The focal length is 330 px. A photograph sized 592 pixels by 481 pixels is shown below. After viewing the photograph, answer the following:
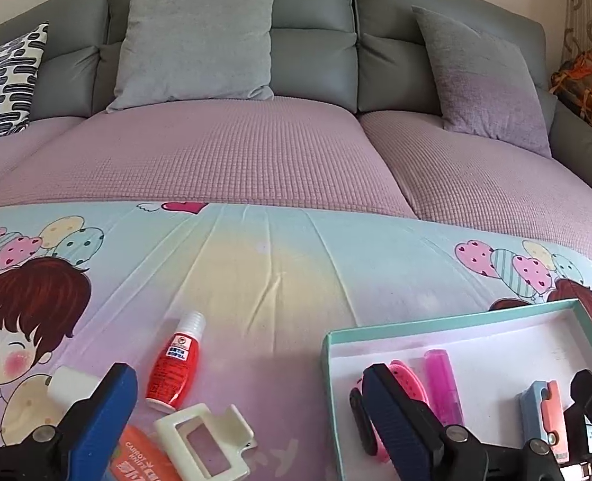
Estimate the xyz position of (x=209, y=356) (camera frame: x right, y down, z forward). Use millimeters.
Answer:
(-59, 80, 209)

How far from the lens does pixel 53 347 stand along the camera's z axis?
0.618ft

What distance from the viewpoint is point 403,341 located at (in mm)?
216

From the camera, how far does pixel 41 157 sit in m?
0.483

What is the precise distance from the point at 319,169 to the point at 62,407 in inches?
16.42

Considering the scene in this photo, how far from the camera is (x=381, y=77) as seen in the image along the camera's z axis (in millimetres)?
811

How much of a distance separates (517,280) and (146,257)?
0.385m

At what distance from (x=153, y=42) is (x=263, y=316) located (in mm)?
750

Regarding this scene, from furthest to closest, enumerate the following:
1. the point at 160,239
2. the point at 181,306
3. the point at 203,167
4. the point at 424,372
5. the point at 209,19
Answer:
the point at 209,19
the point at 203,167
the point at 160,239
the point at 181,306
the point at 424,372

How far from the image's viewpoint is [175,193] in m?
0.392

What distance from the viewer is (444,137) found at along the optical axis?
63.9 centimetres

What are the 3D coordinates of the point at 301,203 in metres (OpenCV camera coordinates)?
(0.007, -0.046, 0.404)

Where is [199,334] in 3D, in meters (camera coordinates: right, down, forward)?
(-0.067, 0.065, 0.212)

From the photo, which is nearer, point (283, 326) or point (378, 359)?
point (378, 359)

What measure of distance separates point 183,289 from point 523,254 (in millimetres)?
389

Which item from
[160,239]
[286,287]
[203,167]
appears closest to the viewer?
[286,287]

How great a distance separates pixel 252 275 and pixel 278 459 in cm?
15.1

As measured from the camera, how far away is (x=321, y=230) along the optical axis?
0.330 metres

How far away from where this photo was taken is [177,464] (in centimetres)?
12.9

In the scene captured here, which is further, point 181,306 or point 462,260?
point 462,260

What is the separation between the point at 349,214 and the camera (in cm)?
36.4

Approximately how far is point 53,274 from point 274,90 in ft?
2.328

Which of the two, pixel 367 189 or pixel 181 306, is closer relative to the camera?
pixel 181 306
